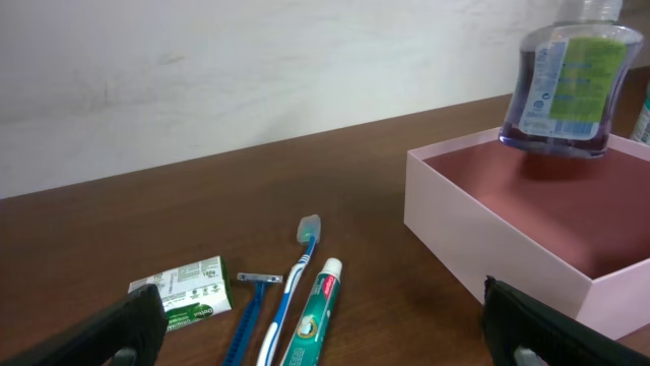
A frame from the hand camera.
Question: Which of the green-and-white soap packet near [193, 285] or the green toothpaste tube near [303, 351] does not have the other one to its right, from the camera's view?
Answer: The green toothpaste tube.

Question: If something were placed exactly halfway between the green-and-white soap packet near [193, 285] and the blue toothbrush near [310, 223], would it appear to the right of the green-and-white soap packet near [193, 285]?
Answer: Yes.

